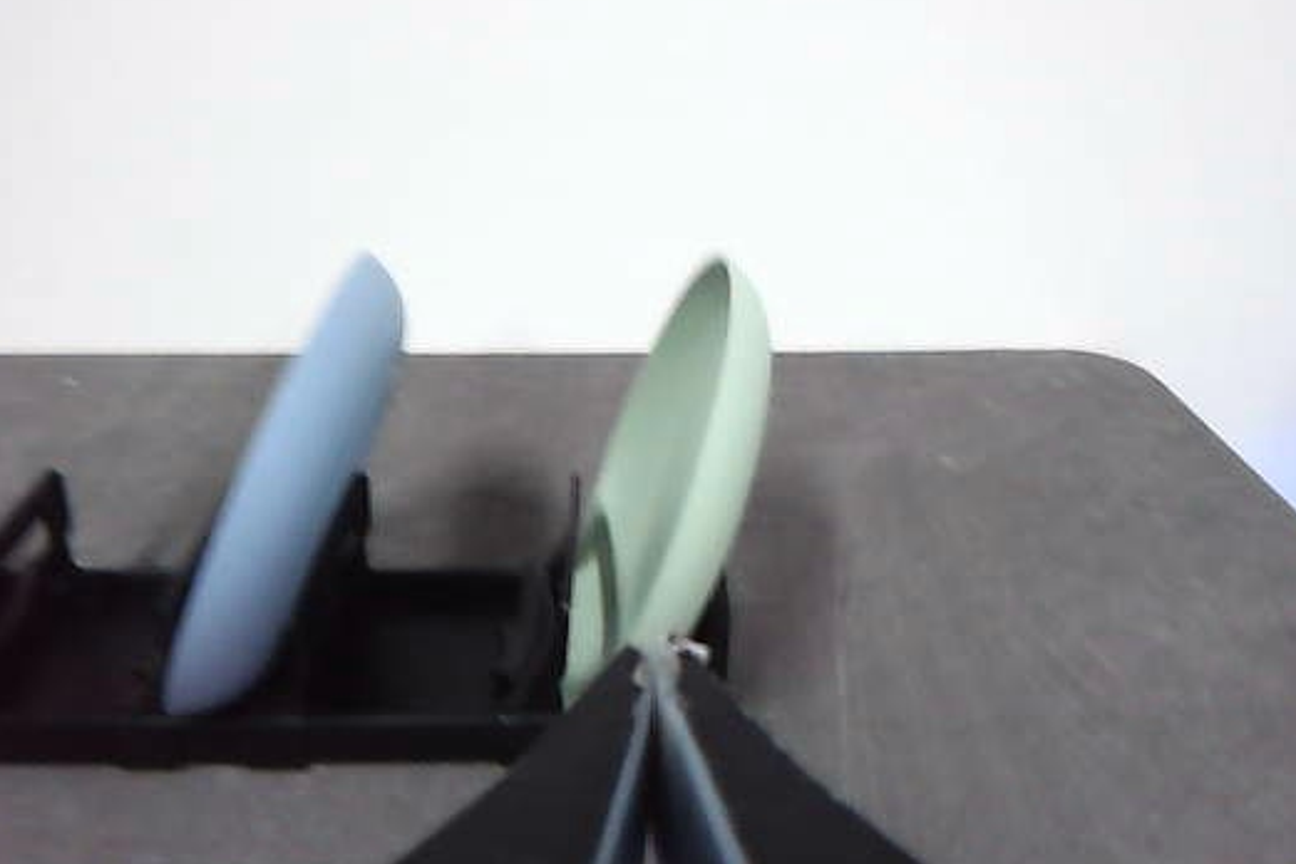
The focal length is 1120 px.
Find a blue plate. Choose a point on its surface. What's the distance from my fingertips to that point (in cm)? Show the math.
Where the fingertips would meet: pixel (666, 669), depth ≈ 13.4 cm
Blue plate: pixel (301, 482), depth ≈ 37.6 cm
Forward = object depth - fingertip depth = 37.6 - 13.4 = 24.2 cm
Right of the fingertips ≈ -12.3 cm
Down from the fingertips ≈ -1.6 cm
Total distance = √(forward² + right² + down²) = √(24.2² + (-12.3)² + (-1.6)²) = 27.2 cm
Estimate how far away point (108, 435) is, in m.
0.68
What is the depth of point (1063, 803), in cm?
44.8
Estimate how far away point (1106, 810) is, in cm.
44.6
